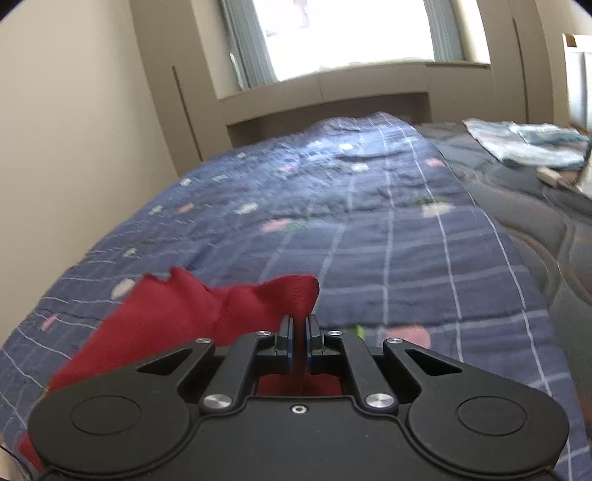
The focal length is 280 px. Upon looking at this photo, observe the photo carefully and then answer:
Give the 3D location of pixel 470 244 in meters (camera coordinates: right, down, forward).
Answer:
(0.193, -0.011, 0.270)

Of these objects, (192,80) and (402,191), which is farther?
(192,80)

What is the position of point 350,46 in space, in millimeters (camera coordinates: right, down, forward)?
(406, -1663, 1723)

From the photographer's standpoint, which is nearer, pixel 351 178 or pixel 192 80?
pixel 351 178

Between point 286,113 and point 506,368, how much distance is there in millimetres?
1942

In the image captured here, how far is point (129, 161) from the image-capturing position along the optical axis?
4.968 feet

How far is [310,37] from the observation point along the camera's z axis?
5.733 feet

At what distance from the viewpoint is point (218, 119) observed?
169.3cm

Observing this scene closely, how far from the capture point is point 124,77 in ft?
4.436

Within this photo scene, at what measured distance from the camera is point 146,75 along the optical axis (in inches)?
60.53

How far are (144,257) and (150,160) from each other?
1.592 meters

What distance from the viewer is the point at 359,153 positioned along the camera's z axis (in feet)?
2.222

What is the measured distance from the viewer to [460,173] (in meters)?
0.541

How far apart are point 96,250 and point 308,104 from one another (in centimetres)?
147.1

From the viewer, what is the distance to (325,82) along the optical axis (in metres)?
1.458

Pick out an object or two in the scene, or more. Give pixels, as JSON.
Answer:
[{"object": "pale folded cloth", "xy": [526, 144]}]

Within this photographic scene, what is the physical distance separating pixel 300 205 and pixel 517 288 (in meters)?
0.361

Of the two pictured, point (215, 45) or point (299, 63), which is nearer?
point (215, 45)
